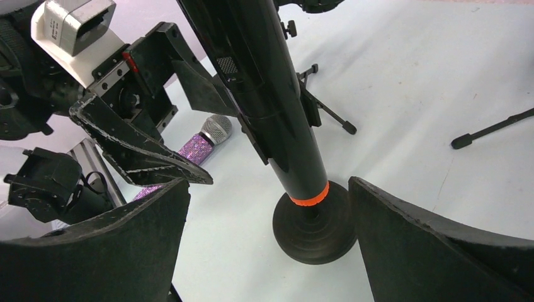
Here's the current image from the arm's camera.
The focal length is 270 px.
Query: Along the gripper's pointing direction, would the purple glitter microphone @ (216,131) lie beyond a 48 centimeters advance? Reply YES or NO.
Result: NO
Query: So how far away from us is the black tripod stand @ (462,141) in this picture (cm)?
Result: 33.1 centimeters
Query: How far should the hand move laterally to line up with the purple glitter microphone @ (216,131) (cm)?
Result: Left by 9.2 centimeters
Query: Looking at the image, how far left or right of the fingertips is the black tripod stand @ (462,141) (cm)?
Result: Right by 23.9 centimeters
